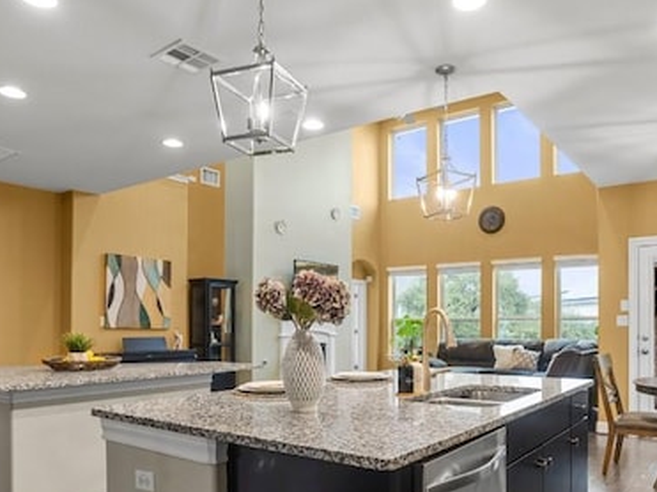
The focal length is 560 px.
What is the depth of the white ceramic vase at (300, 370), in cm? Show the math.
Edge pixels: (303, 329), (303, 412)
Physical size ≈ 29.2 cm
Size in pixels = 412 − 329 = 83 px
Distance from the camera = focal length × physical size ÷ size in pixels = 560 × 29.2 ÷ 83 = 197.0 cm
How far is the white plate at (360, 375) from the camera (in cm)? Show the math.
Edge pixels: (330, 376), (390, 376)
Physical size ≈ 32.8 cm
Size in pixels = 390 − 330 = 60 px
Distance from the camera = focal length × physical size ÷ size in pixels = 560 × 32.8 ÷ 60 = 306.1 cm
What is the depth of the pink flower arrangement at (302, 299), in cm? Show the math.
Edge pixels: (256, 306), (349, 291)
Physical size ≈ 32.8 cm
Size in pixels = √((349 − 256)² + (306 − 291)²) = 94 px
Distance from the camera = focal length × physical size ÷ size in pixels = 560 × 32.8 ÷ 94 = 195.4 cm
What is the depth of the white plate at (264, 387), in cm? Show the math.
Edge pixels: (236, 388), (284, 387)
Physical size ≈ 20.9 cm
Size in pixels = √((284 − 236)² + (388 − 387)²) = 48 px
Distance from the camera = focal length × physical size ÷ size in pixels = 560 × 20.9 ÷ 48 = 243.8 cm
